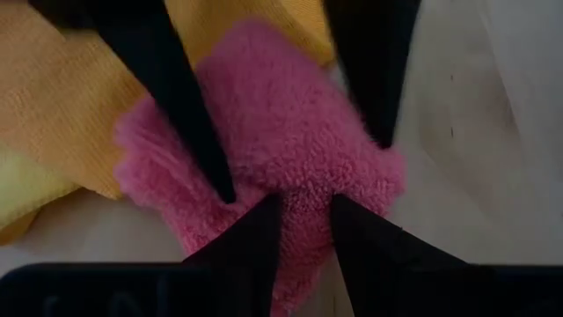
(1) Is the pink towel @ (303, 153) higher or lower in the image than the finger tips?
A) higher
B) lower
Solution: A
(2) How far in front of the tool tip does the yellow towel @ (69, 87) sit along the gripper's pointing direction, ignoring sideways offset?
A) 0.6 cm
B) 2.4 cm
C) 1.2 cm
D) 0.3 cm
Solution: B
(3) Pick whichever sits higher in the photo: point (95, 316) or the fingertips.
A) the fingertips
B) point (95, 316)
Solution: A
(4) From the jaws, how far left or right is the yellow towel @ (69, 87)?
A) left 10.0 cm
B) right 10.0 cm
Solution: A
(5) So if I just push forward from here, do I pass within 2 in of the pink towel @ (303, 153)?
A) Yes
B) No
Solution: A
